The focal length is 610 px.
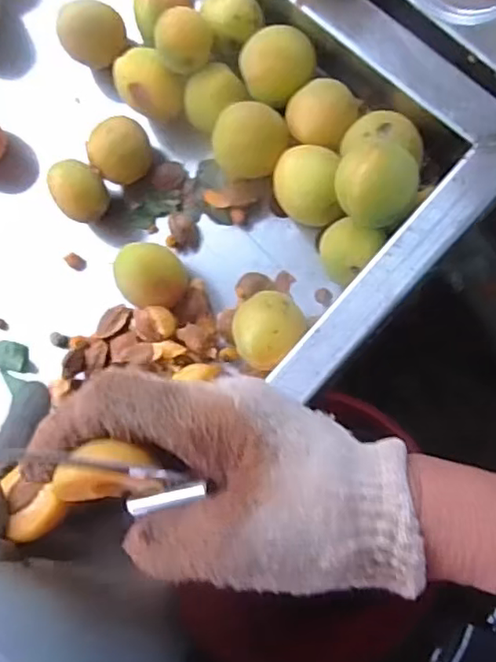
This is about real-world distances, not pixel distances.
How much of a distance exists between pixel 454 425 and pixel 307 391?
46.4cm

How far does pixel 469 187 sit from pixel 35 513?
0.258 metres

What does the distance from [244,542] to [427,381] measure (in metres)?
0.554

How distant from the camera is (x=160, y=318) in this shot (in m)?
0.374

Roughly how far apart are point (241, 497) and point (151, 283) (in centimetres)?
19.3

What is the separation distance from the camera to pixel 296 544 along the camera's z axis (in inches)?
7.63

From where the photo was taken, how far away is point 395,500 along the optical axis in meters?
0.204

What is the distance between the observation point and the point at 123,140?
15.34 inches

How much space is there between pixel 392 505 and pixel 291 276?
0.651 feet

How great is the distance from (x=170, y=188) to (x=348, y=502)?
0.266m

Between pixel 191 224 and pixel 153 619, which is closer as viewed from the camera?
pixel 153 619

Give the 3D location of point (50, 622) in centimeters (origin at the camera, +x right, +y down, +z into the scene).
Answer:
(-7.4, 11.3, 23.5)

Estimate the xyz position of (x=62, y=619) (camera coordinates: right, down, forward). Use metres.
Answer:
(-0.070, 0.112, 0.236)

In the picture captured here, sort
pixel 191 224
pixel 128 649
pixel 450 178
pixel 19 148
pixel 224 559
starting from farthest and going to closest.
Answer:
pixel 19 148
pixel 191 224
pixel 450 178
pixel 128 649
pixel 224 559

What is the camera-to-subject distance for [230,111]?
1.198ft

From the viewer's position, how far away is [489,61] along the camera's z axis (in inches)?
12.57

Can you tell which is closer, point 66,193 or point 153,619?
point 153,619

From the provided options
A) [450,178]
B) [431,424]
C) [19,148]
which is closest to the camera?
[450,178]

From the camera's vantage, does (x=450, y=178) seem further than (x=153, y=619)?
Yes

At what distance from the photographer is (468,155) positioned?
31.4 centimetres

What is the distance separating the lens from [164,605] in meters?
0.265

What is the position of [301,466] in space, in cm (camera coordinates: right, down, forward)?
(1.9, 4.7, 20.3)

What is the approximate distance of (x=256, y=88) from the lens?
0.375 meters
